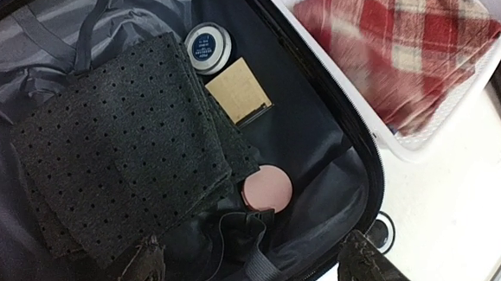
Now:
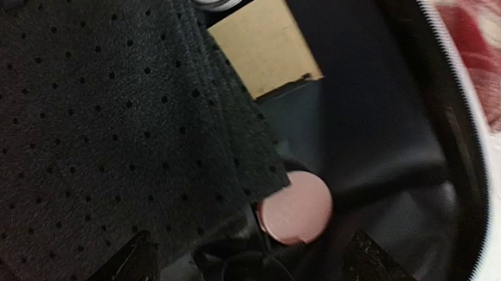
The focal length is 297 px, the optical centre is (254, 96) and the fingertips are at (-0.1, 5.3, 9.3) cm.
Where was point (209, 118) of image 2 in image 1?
[207, 125]
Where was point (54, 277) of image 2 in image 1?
[106, 237]
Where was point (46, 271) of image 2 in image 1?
[100, 232]
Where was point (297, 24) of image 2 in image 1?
[255, 76]
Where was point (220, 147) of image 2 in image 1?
[214, 139]
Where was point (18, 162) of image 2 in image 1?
[87, 163]
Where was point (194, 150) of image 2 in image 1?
[199, 143]
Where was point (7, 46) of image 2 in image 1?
[83, 93]
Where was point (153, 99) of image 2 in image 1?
[175, 120]
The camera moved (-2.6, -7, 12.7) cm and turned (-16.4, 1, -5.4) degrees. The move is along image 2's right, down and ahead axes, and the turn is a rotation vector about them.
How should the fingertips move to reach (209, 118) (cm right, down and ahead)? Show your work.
Same point in image 1: (207, 125)
Lens distortion: small
Without the rotation = (207, 125) rotated by (16.4, -1, 5.4) degrees = (202, 34)
Shift in y = 34 - 118 = -84 px
Pixels from centre = 34 - 96 = -62 px
Depth = (focal length * move down - pixels from centre * move ahead) / shift = (297 * (-7) - (-62) * 12.7) / (-84) = (-2079 - (-787.4)) / (-84) = -1291.6 / (-84) = 15.4 cm
Right of the camera = (x - centre x) * depth / focal length = (209 - 254) * 15.4 / 297 = -2.3 cm
Down from the camera = (y - centre y) * depth / focal length = (118 - 96) * 15.4 / 297 = 1.1 cm
From the fingertips = (right, down, depth) - fingertips = (-2.3, 1.1, 15.4) - (-0.1, 5.3, 9.3) = (-2.2, -4.2, 6.1) cm
If I closed now, would that point be between the fingertips? no
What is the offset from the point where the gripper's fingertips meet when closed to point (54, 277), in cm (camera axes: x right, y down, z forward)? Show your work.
Same point in image 1: (106, 237)
Lens distortion: too large to triangulate
Depth by eye ≈ 13.9 cm
Right of the camera ≈ -13.2 cm
Down from the camera ≈ 12.0 cm
From the fingertips = (right, down, depth) - fingertips = (-13.2, 12.0, 13.9) - (-0.1, 5.3, 9.3) = (-13.1, 6.7, 4.6) cm
If I closed now, would that point be between the fingertips? no
